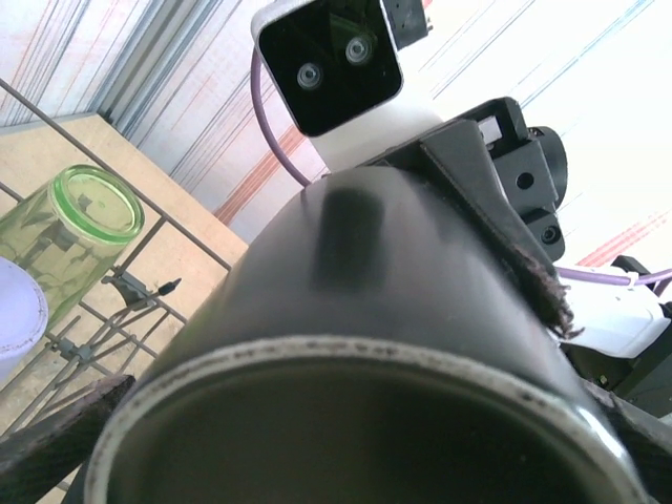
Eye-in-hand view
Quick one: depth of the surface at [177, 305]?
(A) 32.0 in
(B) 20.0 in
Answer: B
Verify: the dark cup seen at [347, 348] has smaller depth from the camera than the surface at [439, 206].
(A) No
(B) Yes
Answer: B
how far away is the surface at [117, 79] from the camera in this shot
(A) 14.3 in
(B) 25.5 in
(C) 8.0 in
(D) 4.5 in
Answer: B
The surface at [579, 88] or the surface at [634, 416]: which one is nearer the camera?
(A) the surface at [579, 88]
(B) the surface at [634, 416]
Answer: B
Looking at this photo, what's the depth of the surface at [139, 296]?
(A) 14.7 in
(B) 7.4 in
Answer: A
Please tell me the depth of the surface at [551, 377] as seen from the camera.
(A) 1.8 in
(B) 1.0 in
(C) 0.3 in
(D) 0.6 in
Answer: A
